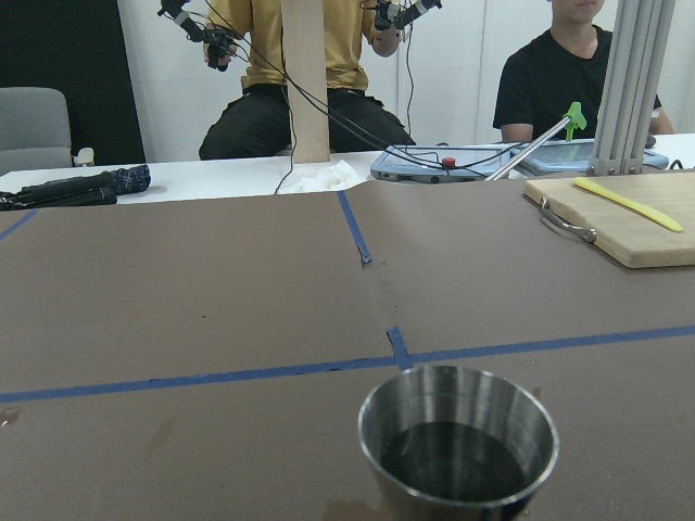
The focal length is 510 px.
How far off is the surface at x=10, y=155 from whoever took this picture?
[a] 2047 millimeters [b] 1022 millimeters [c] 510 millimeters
a
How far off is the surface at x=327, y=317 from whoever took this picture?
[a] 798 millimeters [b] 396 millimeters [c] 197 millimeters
b
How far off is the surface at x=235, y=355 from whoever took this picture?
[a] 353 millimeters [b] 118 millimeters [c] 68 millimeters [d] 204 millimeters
a
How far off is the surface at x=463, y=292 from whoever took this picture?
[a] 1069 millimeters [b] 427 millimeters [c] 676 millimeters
b
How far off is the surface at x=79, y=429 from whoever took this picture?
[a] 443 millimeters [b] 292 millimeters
b
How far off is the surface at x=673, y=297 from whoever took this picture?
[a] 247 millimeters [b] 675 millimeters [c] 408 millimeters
c
